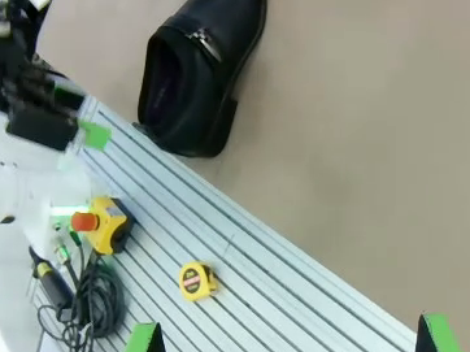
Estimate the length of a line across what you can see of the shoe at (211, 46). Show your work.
Physical span ~ 10.4 cm
Edges: (157, 29), (248, 58)
Span in the image = sqrt((248 - 157)**2 + (58 - 29)**2) = 96 px
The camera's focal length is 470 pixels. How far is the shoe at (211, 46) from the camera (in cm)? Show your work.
Depth = focal length * physical span / span in the image = 470 * 10.4 / 96 = 50.9 cm
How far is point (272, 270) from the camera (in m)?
0.652
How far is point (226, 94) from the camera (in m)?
0.500
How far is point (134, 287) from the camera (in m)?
0.824
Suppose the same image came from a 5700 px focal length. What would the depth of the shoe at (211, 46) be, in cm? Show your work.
Depth = focal length * physical span / span in the image = 5700 * 10.4 / 96 = 617.5 cm
